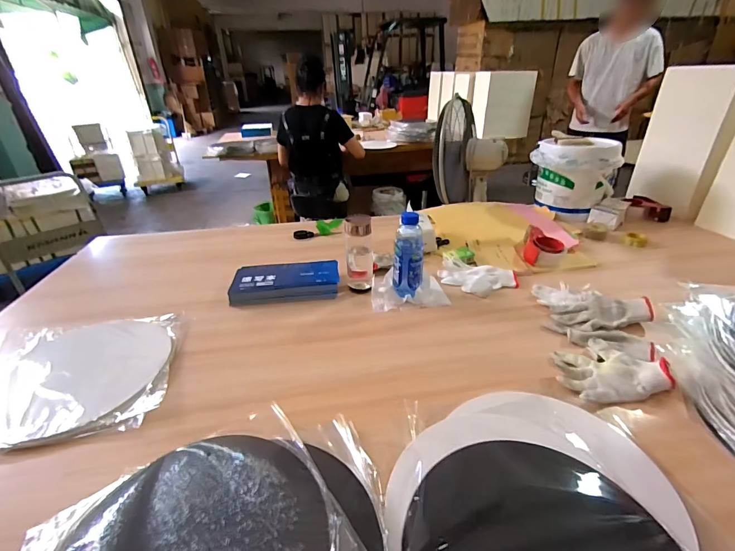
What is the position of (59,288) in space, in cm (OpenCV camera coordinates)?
(-84.3, 3.4, 99.6)

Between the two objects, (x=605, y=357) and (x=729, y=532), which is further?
(x=605, y=357)

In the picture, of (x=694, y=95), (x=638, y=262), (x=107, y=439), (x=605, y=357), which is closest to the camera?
(x=107, y=439)

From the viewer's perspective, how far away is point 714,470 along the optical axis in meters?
0.465

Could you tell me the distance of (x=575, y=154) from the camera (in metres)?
1.148

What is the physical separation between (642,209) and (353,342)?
1.176 meters

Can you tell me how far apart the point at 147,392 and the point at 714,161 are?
1.641 meters

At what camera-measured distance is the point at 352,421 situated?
0.557m

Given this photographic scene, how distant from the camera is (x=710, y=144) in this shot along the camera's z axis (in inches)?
45.23

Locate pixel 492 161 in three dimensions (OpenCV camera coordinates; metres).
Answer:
(0.477, -0.437, 1.390)

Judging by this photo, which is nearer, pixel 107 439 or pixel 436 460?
pixel 436 460

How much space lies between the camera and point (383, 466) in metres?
0.491

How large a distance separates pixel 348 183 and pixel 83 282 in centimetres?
148.3

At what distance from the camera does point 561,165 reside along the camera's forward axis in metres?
1.190

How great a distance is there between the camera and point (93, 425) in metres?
0.560

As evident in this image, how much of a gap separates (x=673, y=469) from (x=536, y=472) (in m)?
0.180

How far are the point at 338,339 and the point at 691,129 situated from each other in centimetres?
136.7

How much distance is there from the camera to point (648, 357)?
0.662 m

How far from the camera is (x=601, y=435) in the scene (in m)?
0.523

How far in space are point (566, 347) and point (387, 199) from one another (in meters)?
1.987

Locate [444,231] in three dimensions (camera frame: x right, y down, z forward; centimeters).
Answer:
(24.4, -13.9, 115.5)

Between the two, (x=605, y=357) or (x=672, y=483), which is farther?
(x=605, y=357)

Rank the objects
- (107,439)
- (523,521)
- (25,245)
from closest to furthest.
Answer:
(523,521) → (107,439) → (25,245)
